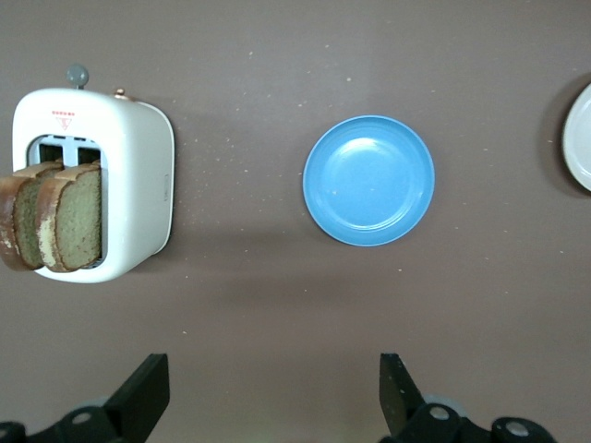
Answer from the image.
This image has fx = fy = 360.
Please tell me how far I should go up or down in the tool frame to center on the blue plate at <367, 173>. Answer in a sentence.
Move the gripper 0.109 m up.
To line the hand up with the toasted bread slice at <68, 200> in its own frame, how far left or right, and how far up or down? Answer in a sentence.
You'd move 0.218 m left and 0.070 m up.
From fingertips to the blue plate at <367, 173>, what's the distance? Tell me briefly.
Approximately 0.429 m.
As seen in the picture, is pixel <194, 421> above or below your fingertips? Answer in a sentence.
In the picture, pixel <194, 421> is below the fingertips.
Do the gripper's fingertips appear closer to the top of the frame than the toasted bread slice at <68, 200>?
No.
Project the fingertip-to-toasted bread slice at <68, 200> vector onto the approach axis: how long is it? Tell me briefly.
0.194 m in the pointing direction.
